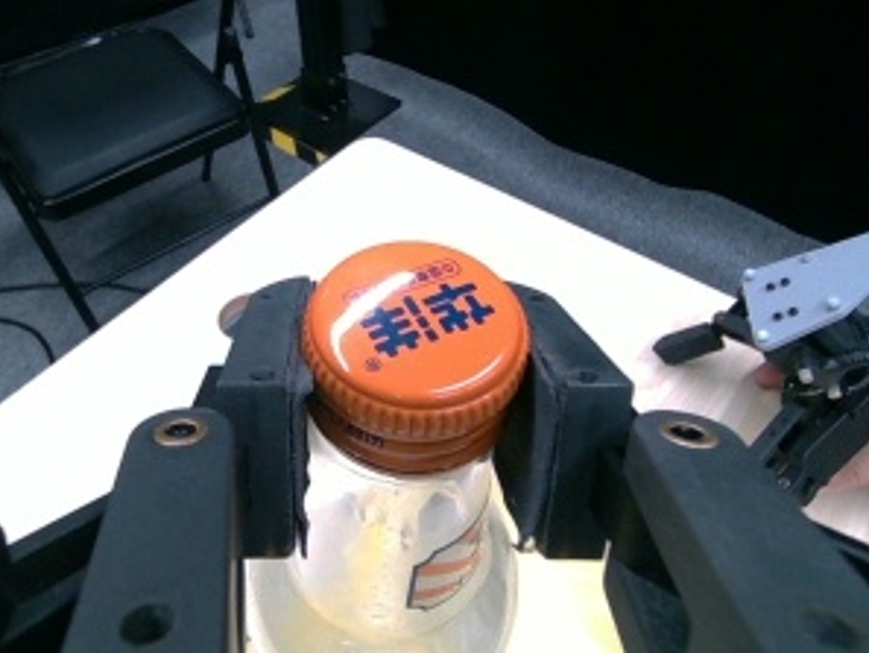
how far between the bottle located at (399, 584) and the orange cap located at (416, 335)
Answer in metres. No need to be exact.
0.04 meters.

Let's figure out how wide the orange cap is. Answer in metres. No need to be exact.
0.03 meters.

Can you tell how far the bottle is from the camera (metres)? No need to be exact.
0.10 meters.

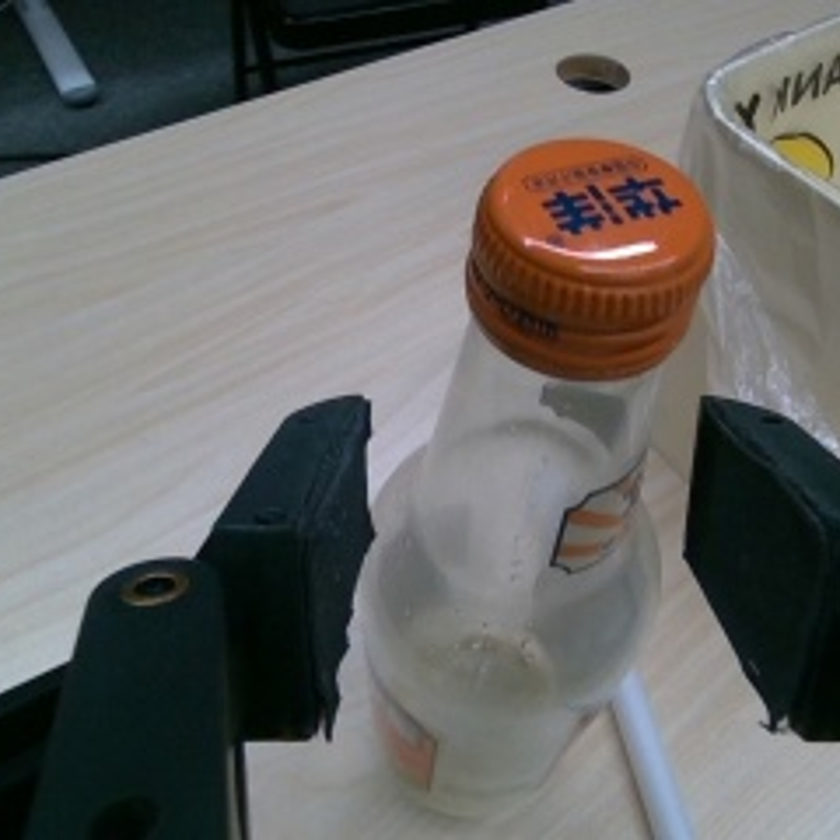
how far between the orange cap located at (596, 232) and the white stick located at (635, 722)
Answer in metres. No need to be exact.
0.21 meters.

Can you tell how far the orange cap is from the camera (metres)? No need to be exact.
0.07 meters.

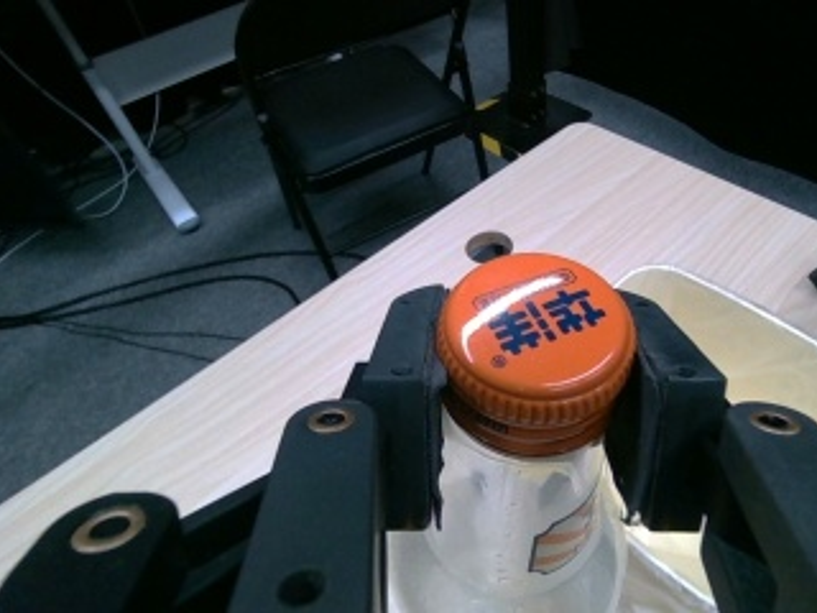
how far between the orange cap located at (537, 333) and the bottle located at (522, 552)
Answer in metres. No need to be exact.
0.04 meters.

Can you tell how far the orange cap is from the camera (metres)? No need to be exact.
0.08 meters.

